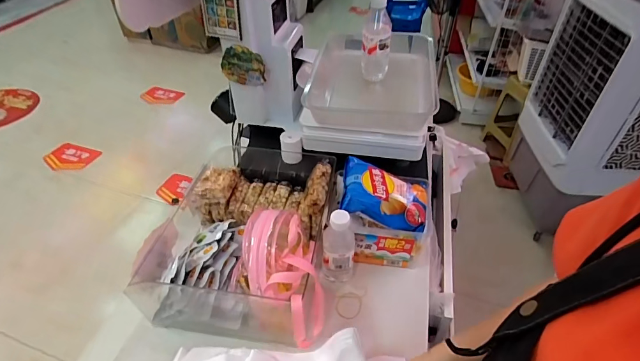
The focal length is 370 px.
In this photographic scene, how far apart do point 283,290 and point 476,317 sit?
42.36 inches

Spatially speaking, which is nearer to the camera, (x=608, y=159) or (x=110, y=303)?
(x=608, y=159)

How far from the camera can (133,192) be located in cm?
190.7

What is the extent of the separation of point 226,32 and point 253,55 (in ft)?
0.207

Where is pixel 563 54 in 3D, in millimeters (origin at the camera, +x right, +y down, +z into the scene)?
(943, -485, 1390)

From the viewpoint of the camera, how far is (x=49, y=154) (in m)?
2.078

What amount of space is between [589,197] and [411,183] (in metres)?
1.076

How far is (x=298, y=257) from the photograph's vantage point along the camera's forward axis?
534mm

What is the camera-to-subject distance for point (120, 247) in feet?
6.230

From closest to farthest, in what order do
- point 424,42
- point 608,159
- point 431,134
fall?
1. point 424,42
2. point 431,134
3. point 608,159

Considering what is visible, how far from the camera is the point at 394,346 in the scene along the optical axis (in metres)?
0.595

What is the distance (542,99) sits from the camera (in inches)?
60.39

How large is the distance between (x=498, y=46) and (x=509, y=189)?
29.91 inches

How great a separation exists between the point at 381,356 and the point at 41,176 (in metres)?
2.113

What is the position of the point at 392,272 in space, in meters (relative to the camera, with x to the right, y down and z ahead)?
(0.141, 0.178, 0.703)

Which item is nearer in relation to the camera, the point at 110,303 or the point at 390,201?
the point at 390,201

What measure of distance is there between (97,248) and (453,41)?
2246 mm

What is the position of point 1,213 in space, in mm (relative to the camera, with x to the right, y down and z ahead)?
(-1523, 160, 1886)

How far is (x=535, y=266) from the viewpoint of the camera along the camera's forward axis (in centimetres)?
147.9

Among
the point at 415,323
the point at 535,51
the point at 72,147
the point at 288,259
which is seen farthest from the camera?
the point at 72,147

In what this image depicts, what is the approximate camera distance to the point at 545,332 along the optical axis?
9.17 inches

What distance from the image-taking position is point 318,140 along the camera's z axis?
76.1 centimetres

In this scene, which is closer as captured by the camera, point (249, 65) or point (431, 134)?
point (249, 65)
